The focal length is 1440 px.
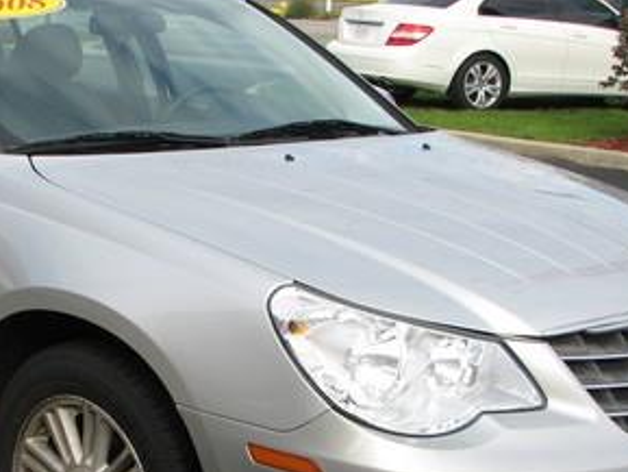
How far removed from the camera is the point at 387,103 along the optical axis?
16.4ft

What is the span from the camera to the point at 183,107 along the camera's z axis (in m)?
4.26

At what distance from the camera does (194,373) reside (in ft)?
10.1

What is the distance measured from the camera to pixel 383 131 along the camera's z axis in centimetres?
461

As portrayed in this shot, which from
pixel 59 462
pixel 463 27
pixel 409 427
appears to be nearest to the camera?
pixel 409 427

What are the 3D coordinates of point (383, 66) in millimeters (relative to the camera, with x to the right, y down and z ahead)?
(736, -1817, 15675)

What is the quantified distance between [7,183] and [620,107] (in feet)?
45.9

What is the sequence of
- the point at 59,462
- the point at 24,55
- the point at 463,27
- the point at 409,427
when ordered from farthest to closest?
the point at 463,27 → the point at 24,55 → the point at 59,462 → the point at 409,427

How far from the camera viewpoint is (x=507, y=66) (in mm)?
15985

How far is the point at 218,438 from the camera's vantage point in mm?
3039

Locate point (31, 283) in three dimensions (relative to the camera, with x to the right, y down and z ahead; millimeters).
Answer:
(-678, 114, 3412)

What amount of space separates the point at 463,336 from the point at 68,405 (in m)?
1.00

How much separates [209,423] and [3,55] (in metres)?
1.52

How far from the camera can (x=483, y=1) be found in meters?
15.9

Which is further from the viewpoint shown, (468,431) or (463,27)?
(463,27)

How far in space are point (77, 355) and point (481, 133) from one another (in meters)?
10.7

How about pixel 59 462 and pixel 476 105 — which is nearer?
pixel 59 462

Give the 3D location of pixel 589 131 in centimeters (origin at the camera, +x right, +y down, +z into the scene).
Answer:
(266, -101, 1434)

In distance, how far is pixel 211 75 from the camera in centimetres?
451

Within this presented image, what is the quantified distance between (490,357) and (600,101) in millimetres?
14591

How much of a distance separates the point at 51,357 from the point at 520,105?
46.1ft

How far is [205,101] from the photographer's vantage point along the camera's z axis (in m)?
4.34

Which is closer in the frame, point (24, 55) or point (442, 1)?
point (24, 55)
